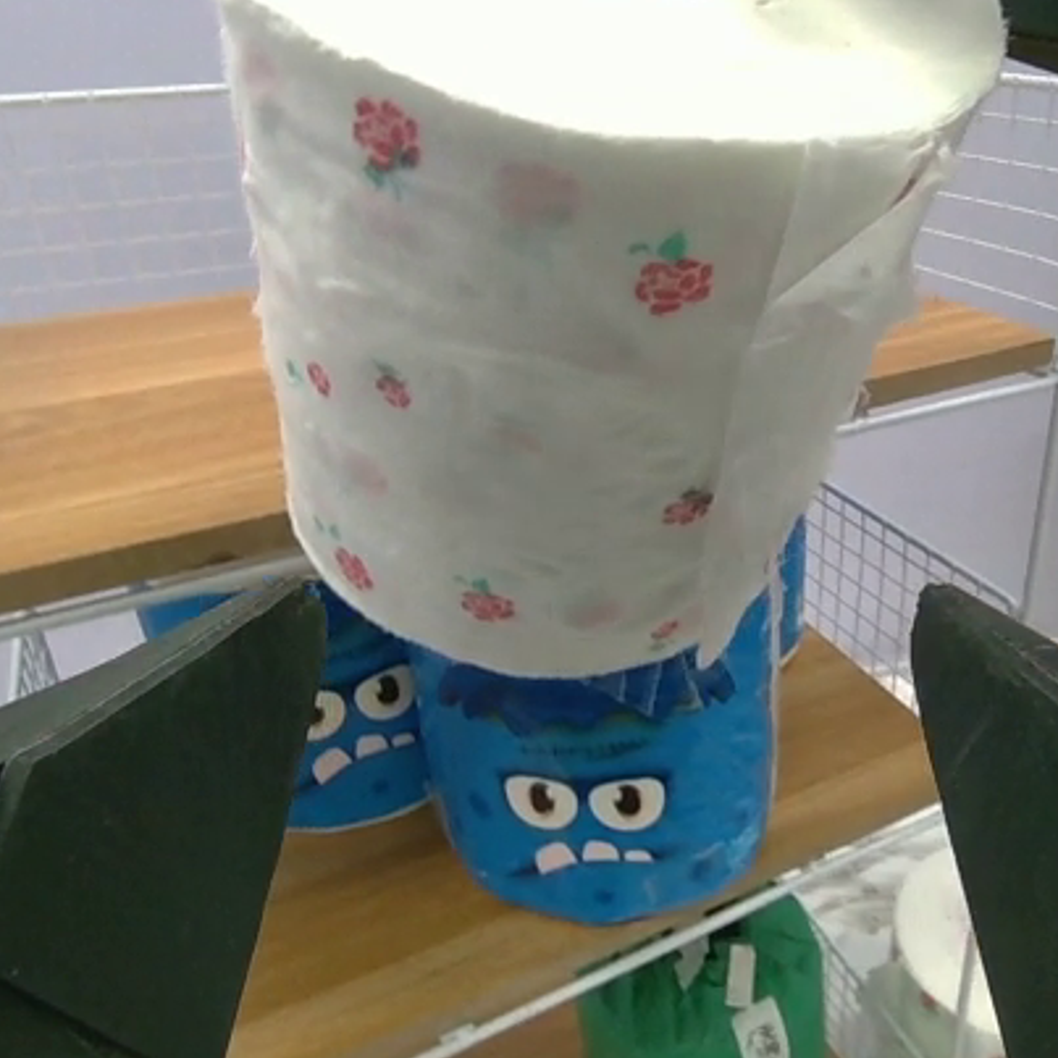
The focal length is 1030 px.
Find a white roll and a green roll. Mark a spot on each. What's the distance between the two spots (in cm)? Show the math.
White roll: at (602, 116), depth: about 11.1 cm
Green roll: at (731, 1027), depth: about 40.8 cm
Offset in the image plane: about 26.0 cm
Depth offset = 40.8 - 11.1 = 29.7 cm
Distance = sqrt(offset in the image plane^2 + depth offset^2) = sqrt(26.0^2 + 29.7^2) = 39.5 cm
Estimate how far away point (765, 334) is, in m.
0.14
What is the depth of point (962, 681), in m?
0.12
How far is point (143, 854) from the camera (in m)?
0.10
